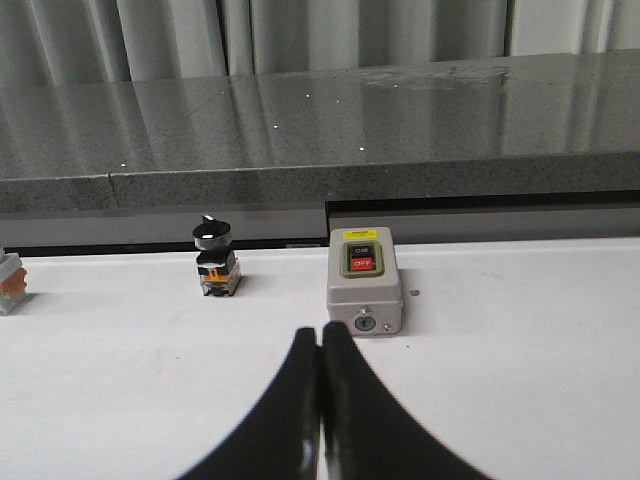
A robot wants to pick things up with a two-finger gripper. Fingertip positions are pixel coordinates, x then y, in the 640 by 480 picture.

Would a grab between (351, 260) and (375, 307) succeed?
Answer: No

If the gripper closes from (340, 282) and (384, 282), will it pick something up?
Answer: No

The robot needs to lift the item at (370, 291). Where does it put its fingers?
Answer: [[318, 283], [407, 281]]

